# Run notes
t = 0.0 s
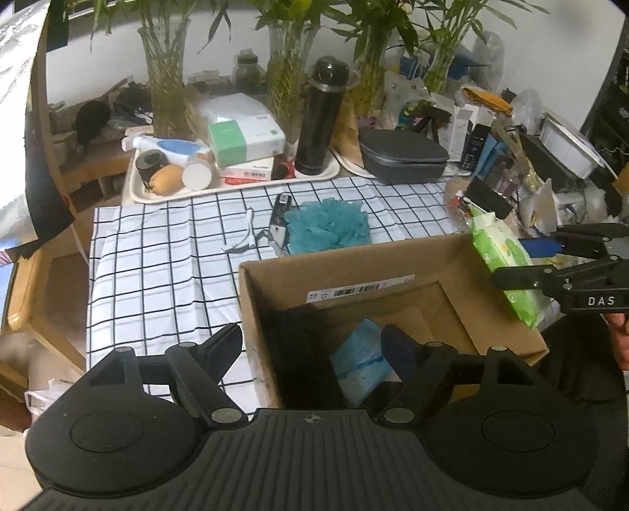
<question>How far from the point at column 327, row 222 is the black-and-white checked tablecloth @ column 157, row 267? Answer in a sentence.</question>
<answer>The segment joining the black-and-white checked tablecloth @ column 157, row 267 and the point at column 327, row 222 has a length of 25.6cm.</answer>
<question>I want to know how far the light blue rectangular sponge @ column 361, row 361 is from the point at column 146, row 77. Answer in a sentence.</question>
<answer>As the crow flies, the light blue rectangular sponge @ column 361, row 361 to the point at column 146, row 77 is 113.1cm.</answer>
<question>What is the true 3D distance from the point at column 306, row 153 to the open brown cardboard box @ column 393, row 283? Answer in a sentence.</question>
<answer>In the real scene, the point at column 306, row 153 and the open brown cardboard box @ column 393, row 283 are separated by 35.2cm, point to point.</answer>
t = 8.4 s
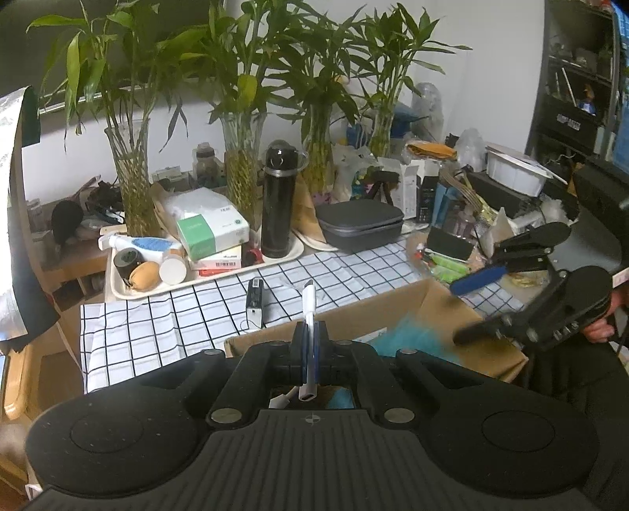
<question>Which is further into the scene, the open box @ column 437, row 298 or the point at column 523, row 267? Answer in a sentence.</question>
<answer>Between the point at column 523, row 267 and the open box @ column 437, row 298, the one that lies farther from the camera is the open box @ column 437, row 298.</answer>
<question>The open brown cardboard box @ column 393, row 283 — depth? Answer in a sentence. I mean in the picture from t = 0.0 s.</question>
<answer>From the lens, the open brown cardboard box @ column 393, row 283 is about 30.9cm away.</answer>
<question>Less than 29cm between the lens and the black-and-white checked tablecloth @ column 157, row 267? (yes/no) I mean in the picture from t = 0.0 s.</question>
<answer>no</answer>
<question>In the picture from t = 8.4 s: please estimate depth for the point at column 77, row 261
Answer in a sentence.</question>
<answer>The camera sees the point at column 77, row 261 at a depth of 65.6cm.</answer>
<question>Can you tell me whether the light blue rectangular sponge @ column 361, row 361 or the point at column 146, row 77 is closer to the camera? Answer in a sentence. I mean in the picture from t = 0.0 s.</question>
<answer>Of the light blue rectangular sponge @ column 361, row 361 and the point at column 146, row 77, the lower depth value goes to the light blue rectangular sponge @ column 361, row 361.</answer>
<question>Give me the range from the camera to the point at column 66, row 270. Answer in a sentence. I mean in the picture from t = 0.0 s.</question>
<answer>The depth at the point at column 66, row 270 is 80.1cm.</answer>
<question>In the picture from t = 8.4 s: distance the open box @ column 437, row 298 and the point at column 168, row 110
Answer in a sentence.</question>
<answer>The estimated distance from the point at column 168, row 110 to the open box @ column 437, row 298 is 108.7cm.</answer>
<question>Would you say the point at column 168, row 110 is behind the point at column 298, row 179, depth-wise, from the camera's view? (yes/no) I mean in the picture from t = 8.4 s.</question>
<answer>yes</answer>
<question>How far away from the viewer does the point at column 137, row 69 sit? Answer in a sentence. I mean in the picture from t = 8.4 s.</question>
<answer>Seen from the camera, the point at column 137, row 69 lies at a depth of 38.3cm.</answer>
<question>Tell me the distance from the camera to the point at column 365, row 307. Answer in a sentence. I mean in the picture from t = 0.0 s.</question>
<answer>The estimated depth of the point at column 365, row 307 from the camera is 33.8cm.</answer>
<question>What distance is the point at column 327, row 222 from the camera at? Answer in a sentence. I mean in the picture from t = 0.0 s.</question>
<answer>The camera is separated from the point at column 327, row 222 by 38.0cm.</answer>
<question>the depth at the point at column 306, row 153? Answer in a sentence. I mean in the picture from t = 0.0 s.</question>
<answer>Seen from the camera, the point at column 306, row 153 lies at a depth of 54.8cm.</answer>
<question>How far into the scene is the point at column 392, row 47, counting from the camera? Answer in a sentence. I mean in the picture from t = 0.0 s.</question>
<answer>The distance from the camera to the point at column 392, row 47 is 95.1cm.</answer>
